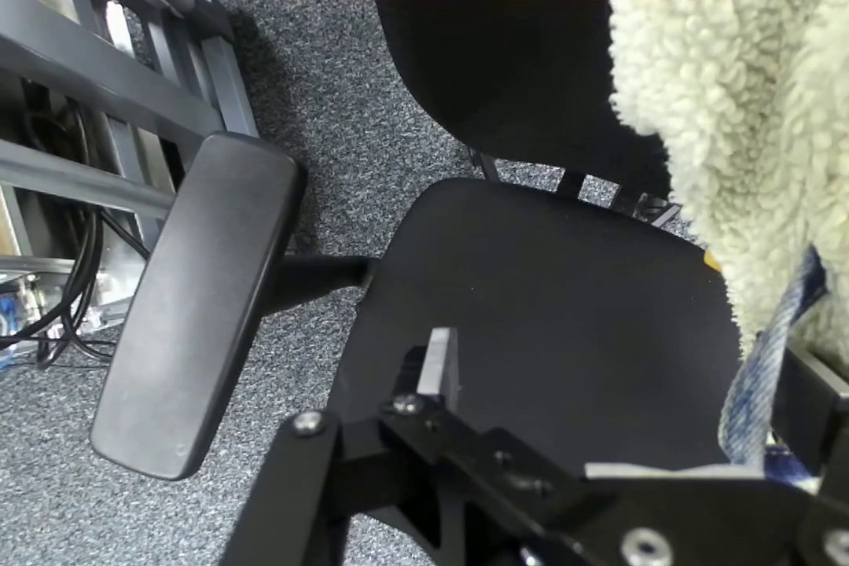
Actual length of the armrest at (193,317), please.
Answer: approx. 23.6 centimetres
